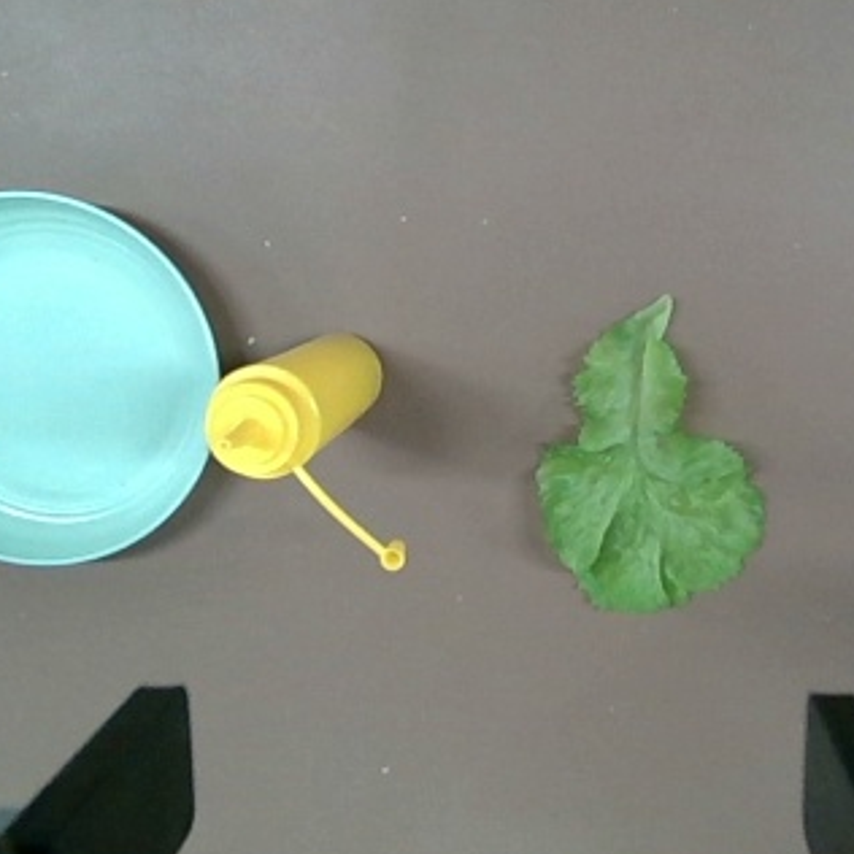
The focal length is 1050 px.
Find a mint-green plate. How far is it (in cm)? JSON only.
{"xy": [31, 374], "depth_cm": 56.2}
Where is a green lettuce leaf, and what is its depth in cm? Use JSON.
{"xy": [647, 485], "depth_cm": 56.0}
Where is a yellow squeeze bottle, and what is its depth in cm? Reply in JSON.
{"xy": [304, 412], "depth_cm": 42.5}
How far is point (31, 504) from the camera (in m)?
0.567
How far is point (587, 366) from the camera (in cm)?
55.6
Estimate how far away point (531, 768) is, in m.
0.594
